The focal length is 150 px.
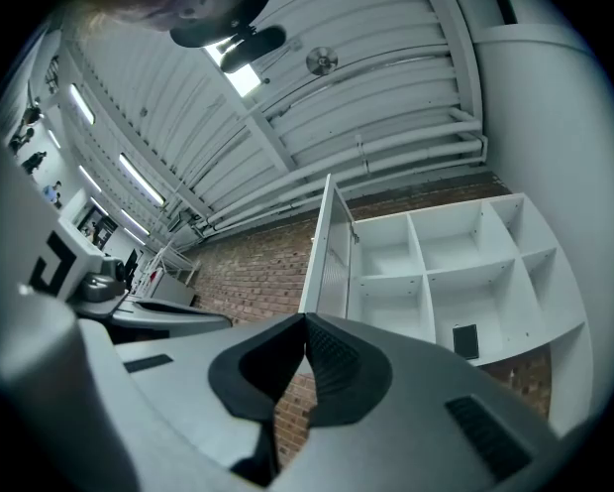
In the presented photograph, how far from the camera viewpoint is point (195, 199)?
89.49 inches

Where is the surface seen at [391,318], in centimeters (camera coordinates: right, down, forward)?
(38.8, 33.8, 59.7)

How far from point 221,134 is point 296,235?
147.9cm

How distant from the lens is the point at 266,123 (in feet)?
3.839

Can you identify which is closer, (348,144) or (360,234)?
(360,234)

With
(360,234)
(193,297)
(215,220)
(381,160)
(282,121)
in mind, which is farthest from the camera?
(215,220)

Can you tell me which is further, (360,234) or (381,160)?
(381,160)

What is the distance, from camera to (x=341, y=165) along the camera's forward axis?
1.391 metres

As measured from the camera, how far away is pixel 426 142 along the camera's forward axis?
962 millimetres

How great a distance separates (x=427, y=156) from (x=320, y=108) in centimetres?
97.7

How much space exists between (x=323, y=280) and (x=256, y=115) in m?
1.529

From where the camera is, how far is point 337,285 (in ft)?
1.439

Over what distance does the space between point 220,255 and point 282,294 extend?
5.012 feet

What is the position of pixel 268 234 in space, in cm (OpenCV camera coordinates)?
(-44.8, -13.3, 172.2)

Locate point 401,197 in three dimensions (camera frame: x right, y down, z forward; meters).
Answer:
(0.773, -0.391, 1.066)

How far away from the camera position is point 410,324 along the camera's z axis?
1.772ft

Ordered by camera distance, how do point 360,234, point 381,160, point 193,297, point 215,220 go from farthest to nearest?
point 215,220
point 193,297
point 381,160
point 360,234

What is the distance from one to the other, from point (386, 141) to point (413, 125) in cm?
51.3

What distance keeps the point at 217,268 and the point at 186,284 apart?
771mm

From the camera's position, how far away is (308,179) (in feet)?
5.361

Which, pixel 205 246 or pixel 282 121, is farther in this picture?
pixel 205 246

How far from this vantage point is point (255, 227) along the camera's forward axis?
200.4cm

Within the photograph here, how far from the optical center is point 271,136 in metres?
1.219
